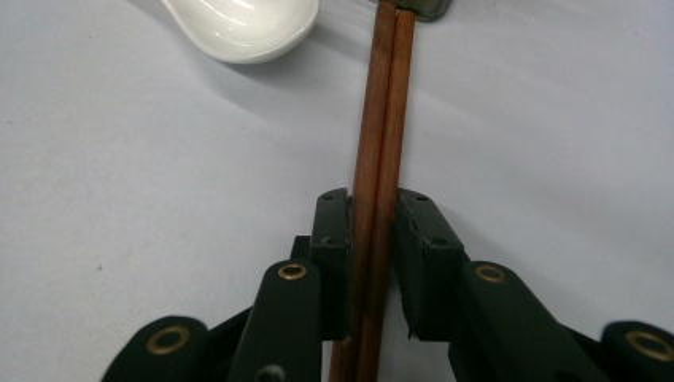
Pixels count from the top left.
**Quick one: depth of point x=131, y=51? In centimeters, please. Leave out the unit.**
13.3

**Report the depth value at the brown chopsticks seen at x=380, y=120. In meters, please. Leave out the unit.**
0.110

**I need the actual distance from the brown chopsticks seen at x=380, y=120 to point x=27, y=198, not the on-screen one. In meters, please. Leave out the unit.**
0.119

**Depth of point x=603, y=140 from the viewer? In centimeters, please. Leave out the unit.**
12.7

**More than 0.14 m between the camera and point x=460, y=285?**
Nope

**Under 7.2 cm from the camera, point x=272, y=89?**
Nope

